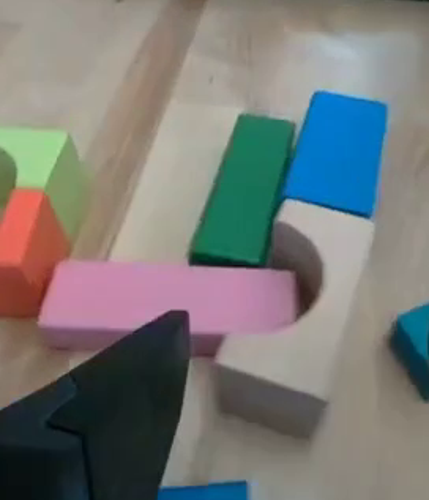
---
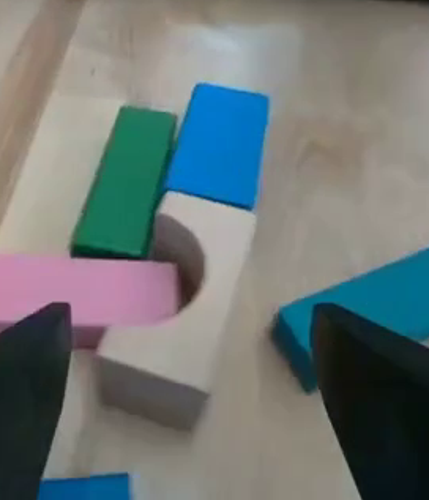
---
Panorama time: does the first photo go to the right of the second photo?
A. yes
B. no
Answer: B
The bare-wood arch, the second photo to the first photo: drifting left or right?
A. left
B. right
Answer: B
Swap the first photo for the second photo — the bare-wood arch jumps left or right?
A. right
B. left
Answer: B
